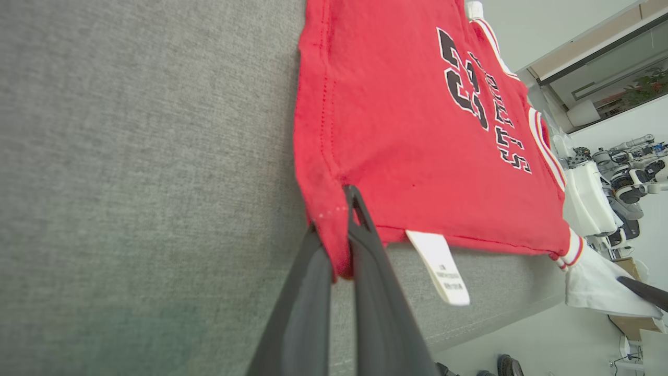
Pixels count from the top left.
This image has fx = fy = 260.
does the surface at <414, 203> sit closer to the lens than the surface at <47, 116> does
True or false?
False
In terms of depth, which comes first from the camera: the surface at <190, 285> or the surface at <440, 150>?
surface at <190, 285>
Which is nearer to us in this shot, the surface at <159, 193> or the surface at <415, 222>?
surface at <159, 193>
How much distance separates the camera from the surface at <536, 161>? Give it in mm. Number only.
313
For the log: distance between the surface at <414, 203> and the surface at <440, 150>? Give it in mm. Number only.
54
